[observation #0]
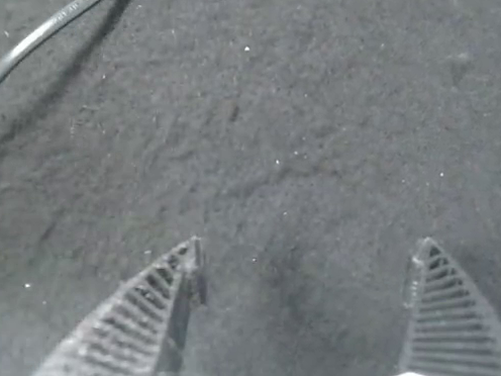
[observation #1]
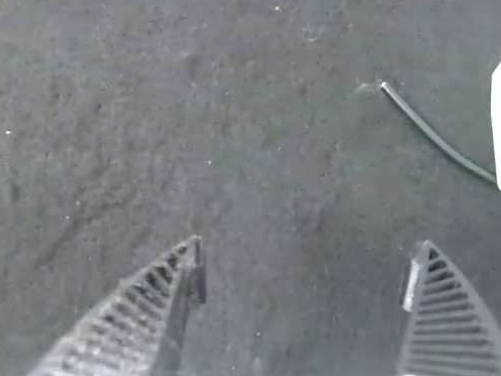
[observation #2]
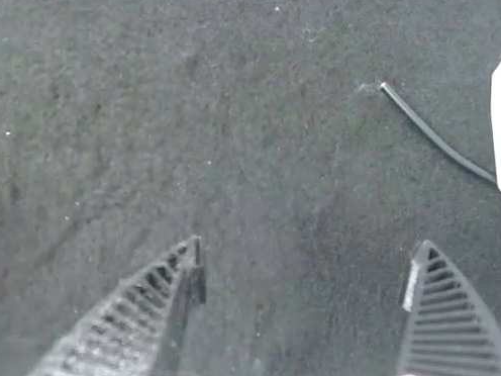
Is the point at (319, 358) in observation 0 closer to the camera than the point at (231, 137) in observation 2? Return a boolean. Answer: True
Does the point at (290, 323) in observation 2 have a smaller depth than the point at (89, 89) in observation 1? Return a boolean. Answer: True
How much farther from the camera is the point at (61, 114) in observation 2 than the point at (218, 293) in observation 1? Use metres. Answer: 0.025 m.
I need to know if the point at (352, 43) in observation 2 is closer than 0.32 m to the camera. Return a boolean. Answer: True
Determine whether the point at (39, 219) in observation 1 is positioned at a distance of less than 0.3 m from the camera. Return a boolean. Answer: True
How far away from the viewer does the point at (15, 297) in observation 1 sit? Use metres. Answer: Around 0.172 m.
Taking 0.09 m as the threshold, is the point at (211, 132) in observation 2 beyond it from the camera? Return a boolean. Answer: True
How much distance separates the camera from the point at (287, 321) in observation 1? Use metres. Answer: Around 0.159 m.
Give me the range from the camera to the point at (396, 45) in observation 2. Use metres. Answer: Around 0.179 m.
